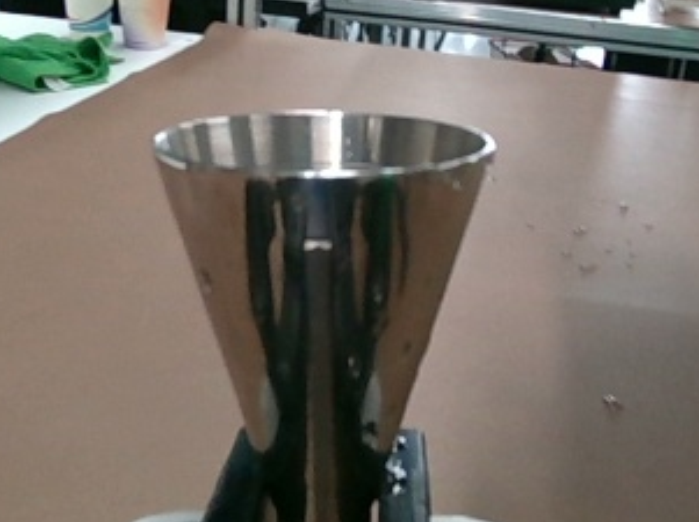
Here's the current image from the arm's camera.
Point column 238, row 497 and point column 530, row 119: which is further from the camera?
Probably point column 530, row 119.
Order point column 298, row 497 and point column 277, row 49 by distance to the camera: which is closest?
It's point column 298, row 497.
How far away does point column 539, row 356 sit from the point where this was shot in centimetres?
I'd estimate 48.4 cm.
Point column 628, row 226 vs point column 330, row 249, which is nearer the lens?
Point column 330, row 249 is in front.
Tell me how far it is between point column 298, row 497 and point column 330, row 249. I need it in centimetres.
I get 4.0 cm.
